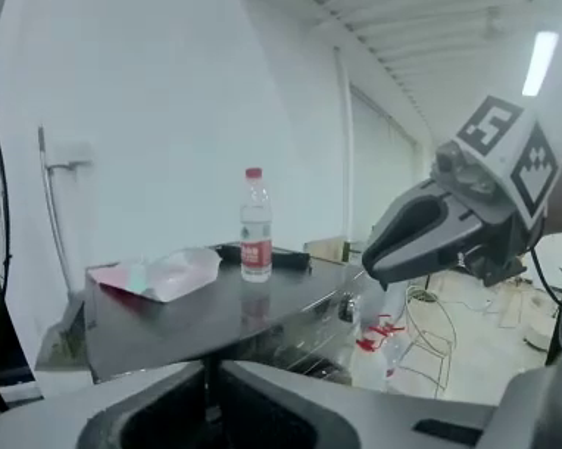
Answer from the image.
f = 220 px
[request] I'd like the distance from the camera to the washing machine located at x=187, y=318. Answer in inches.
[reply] Looks like 11.1 in.
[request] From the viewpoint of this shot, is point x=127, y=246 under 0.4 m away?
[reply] No.
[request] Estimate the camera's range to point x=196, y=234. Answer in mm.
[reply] 974 mm.
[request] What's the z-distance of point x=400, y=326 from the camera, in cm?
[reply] Depth: 126.8 cm.
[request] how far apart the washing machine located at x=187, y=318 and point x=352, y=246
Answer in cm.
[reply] I get 175.9 cm.
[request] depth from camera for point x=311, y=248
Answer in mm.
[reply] Estimated at 1651 mm.
